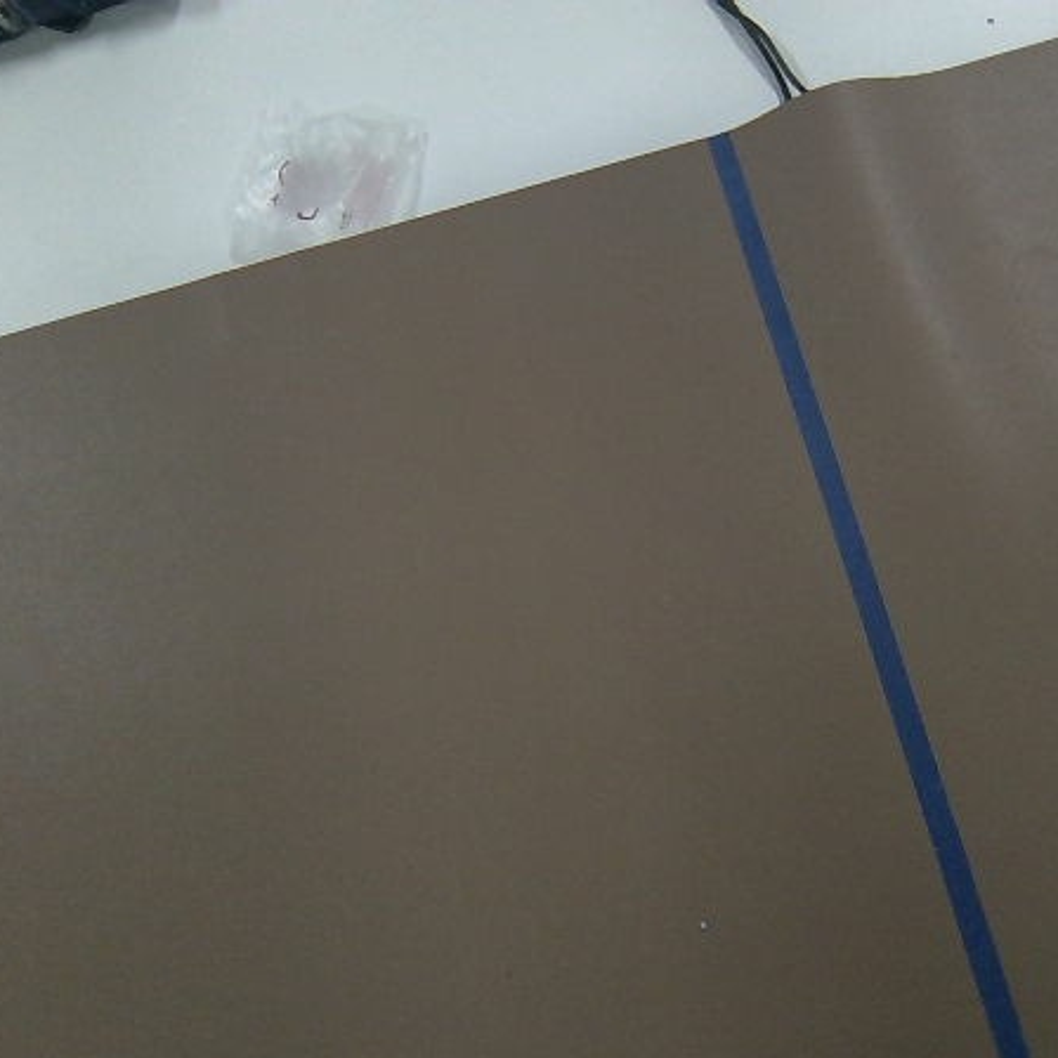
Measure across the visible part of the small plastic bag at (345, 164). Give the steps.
Real size ≈ 10.9 cm
Opposite edges: (239, 192), (424, 145)
Apparent size = √((424 − 239)² + (192 − 145)²) = 191 px
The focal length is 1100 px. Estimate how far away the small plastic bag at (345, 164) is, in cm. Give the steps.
Depth = focal length × real size ÷ apparent size = 1100 × 10.9 ÷ 191 = 62.8 cm
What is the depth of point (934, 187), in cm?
46.2
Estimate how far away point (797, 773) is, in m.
0.41
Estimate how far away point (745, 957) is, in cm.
39.0
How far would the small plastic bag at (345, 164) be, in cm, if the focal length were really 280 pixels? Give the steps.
Depth = focal length × real size ÷ apparent size = 280 × 10.9 ÷ 191 = 16.0 cm
